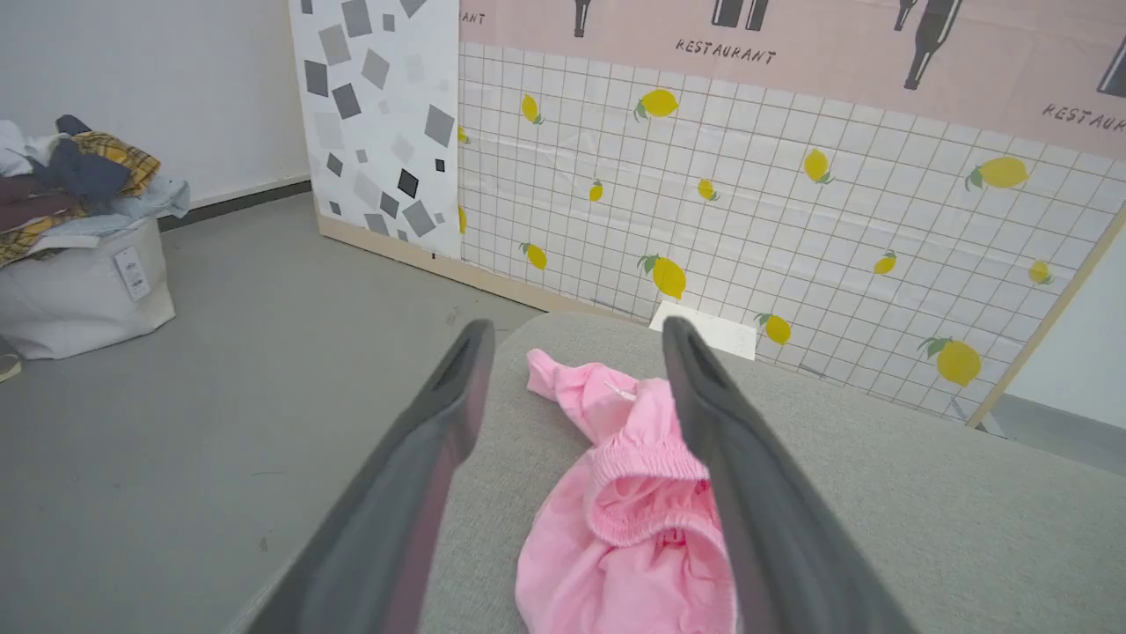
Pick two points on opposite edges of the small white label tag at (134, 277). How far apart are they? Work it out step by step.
Physical size ≈ 10.4 cm
Opposite edges: (123, 251), (142, 296)
Size in the image = √((142 - 123)² + (296 - 251)²) = 49 px
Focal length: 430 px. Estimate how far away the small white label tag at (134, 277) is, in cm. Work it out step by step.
Distance = focal length × physical size / size in the image = 430 × 10.4 / 49 = 91.3 cm
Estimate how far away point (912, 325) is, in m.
0.818
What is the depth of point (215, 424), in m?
0.779
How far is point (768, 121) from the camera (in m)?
0.780
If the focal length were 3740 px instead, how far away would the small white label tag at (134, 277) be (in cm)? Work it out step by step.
Distance = focal length × physical size / size in the image = 3740 × 10.4 / 49 = 793.8 cm
